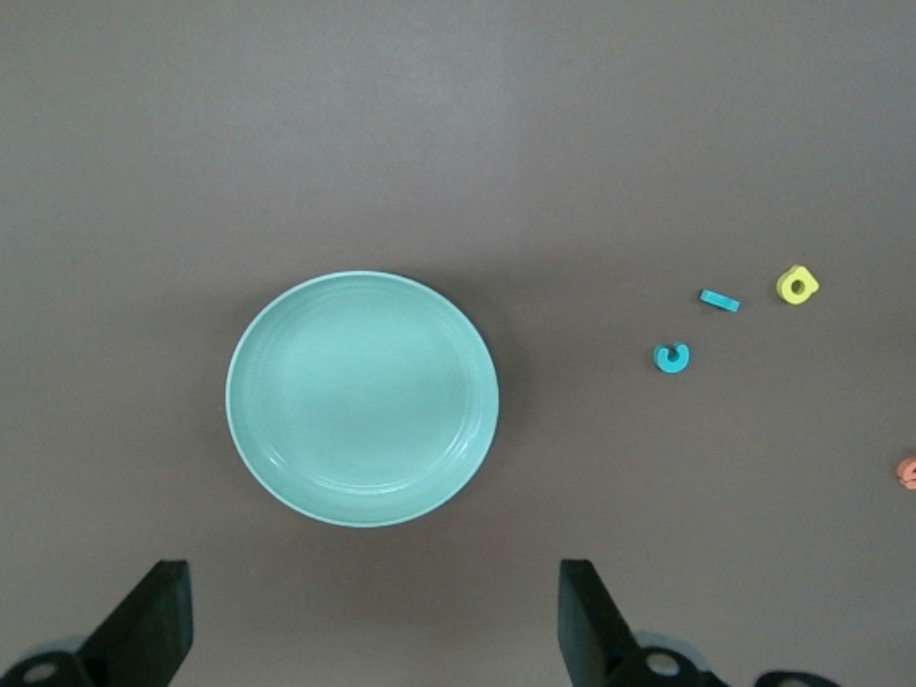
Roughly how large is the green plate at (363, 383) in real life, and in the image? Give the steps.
Real size ≈ 19.7 cm
Edges: (226, 399), (497, 399)
Size in pixels = 497 - 226 = 271 px
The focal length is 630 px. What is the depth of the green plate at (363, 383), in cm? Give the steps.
Distance from the camera = focal length × real size / size in pixels = 630 × 19.7 / 271 = 45.8 cm
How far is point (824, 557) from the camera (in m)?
0.526
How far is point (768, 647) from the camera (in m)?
0.548
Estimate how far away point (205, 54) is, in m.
0.416
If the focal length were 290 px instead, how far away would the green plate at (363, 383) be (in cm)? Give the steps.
Distance from the camera = focal length × real size / size in pixels = 290 × 19.7 / 271 = 21.1 cm
